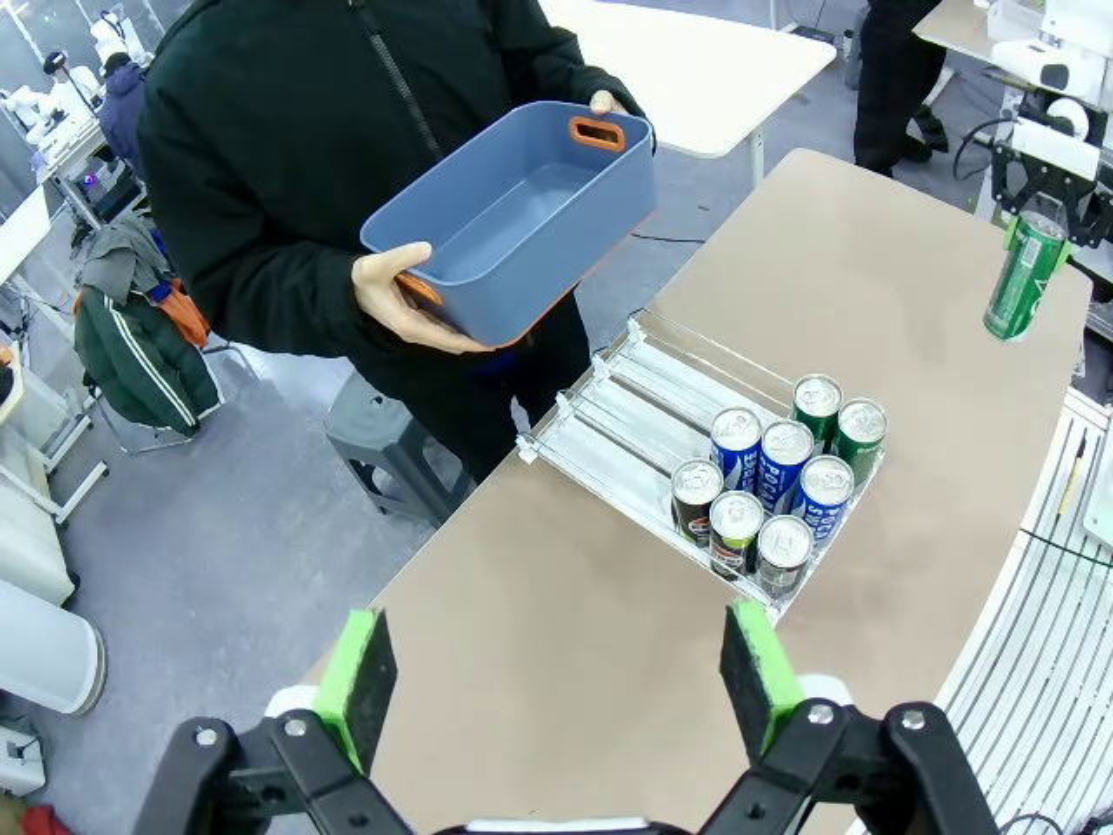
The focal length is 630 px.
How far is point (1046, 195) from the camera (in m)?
0.427
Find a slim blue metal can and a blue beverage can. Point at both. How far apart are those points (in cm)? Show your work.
Slim blue metal can: at (825, 491), depth ~ 54.2 cm
Blue beverage can: at (736, 430), depth ~ 59.9 cm
Gap across the image ~ 9.1 cm
Depth gap = 59.9 - 54.2 = 5.7 cm
Total distance = sqrt(gap across the image**2 + depth gap**2) = sqrt(9.1**2 + 5.7**2) = 10.7 cm
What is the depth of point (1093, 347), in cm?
152.9
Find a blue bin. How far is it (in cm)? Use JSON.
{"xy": [524, 209], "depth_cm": 68.1}
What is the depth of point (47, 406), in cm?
229.6
